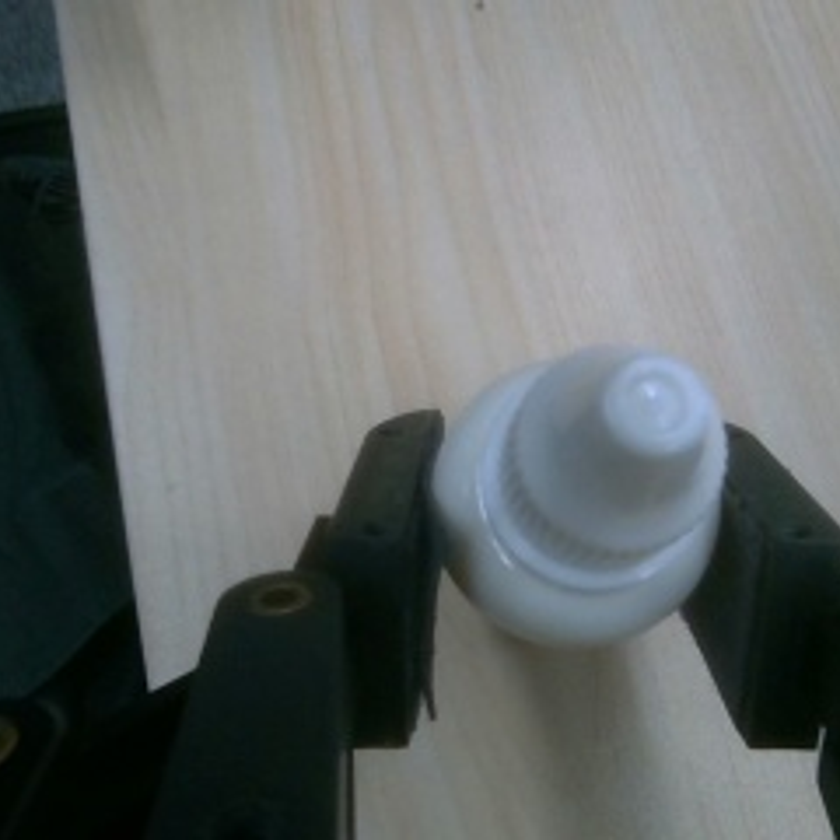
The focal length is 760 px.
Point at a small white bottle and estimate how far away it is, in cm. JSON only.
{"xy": [579, 477], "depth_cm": 7.2}
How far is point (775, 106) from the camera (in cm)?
14.9
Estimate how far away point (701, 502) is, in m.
0.08
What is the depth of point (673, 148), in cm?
14.7
